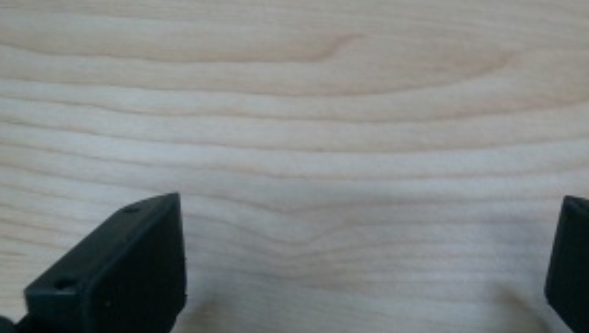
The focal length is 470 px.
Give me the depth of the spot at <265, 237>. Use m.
Estimated at 0.114 meters.

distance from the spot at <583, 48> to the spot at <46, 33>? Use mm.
About 173 millimeters.

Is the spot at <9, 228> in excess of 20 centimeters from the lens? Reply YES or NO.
NO

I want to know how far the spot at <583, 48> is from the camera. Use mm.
Approximately 145 millimeters.

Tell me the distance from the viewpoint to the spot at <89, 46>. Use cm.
I'd estimate 15.5 centimeters.

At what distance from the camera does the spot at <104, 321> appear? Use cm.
It's roughly 6.5 centimeters from the lens.

